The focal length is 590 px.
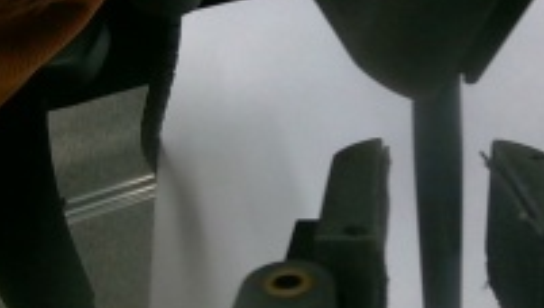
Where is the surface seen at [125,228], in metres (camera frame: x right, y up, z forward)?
(-0.303, -0.160, 1.346)

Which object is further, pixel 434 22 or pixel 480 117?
pixel 480 117

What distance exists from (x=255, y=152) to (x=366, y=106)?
69mm

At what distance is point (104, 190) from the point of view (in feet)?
4.801

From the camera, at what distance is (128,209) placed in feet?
4.558

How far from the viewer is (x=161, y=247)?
0.989 feet

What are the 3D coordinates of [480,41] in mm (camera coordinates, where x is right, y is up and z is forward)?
(30, 16, 80)

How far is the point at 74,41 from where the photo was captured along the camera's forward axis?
0.381 metres

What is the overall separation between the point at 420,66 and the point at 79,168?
5.079 feet

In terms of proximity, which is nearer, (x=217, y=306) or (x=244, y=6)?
(x=217, y=306)

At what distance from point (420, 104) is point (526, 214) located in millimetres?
26

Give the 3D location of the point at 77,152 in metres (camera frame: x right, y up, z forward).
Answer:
(-0.482, 0.004, 1.616)

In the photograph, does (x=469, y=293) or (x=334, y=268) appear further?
(x=469, y=293)

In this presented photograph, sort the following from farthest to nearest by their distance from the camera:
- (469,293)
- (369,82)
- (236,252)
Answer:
(369,82) → (236,252) → (469,293)

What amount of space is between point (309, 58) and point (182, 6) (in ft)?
0.679

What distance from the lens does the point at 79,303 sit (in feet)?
1.707

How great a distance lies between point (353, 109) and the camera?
0.342 metres

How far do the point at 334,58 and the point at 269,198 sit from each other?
0.424ft

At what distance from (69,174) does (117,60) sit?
374mm

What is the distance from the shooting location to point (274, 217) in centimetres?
29.4

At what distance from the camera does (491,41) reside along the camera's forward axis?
0.081 meters

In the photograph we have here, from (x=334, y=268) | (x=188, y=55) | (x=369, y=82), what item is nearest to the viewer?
(x=334, y=268)

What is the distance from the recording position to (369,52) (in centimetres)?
8.9
